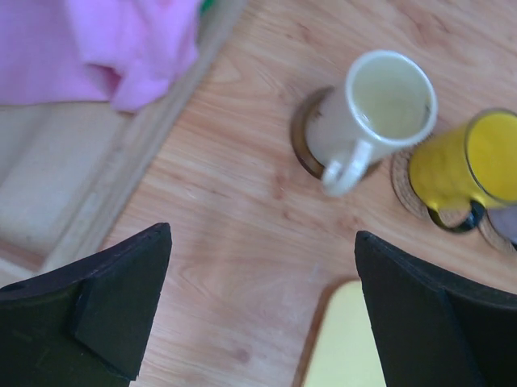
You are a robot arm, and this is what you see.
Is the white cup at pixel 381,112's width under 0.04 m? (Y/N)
N
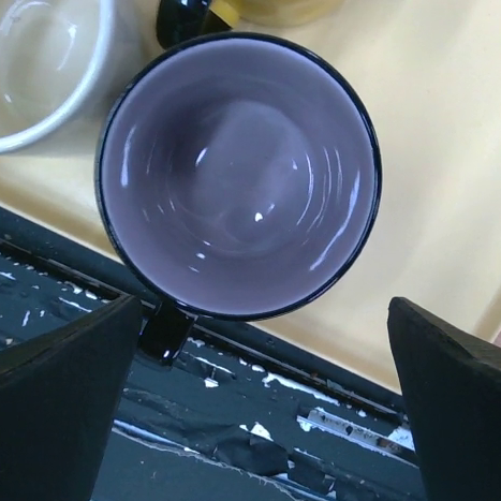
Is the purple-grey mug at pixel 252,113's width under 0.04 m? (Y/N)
N
